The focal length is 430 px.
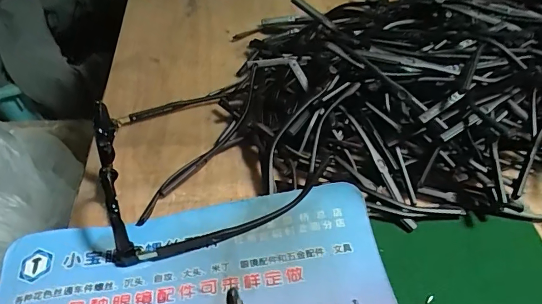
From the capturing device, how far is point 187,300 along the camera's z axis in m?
0.259

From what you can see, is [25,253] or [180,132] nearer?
[25,253]

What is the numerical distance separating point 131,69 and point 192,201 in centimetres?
18.3

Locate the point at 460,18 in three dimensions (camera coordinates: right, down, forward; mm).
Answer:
(168, -118, 378)

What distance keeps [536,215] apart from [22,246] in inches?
13.69

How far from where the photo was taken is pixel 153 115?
37.6cm

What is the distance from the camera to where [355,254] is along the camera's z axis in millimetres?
277

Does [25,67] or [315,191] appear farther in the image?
[25,67]

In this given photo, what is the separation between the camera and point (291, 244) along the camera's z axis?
11.16 inches

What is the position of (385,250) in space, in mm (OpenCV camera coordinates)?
(76, 66, 285)

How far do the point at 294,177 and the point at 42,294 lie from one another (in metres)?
0.181

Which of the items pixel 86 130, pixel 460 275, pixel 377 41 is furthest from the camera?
pixel 86 130

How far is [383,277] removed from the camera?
26.8cm

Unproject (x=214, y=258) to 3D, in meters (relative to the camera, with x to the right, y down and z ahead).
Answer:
(-0.037, 0.069, 0.278)

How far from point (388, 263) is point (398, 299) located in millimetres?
25

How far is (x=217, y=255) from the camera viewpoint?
280mm

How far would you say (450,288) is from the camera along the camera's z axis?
0.866 feet

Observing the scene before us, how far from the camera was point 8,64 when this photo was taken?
1.113 metres

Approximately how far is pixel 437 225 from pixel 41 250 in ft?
0.871

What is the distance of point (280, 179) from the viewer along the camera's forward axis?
1.050ft

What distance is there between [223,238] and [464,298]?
154mm

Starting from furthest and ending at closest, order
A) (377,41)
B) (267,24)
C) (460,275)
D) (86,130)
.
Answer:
(86,130) → (267,24) → (377,41) → (460,275)

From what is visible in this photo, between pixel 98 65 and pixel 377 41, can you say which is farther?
pixel 98 65
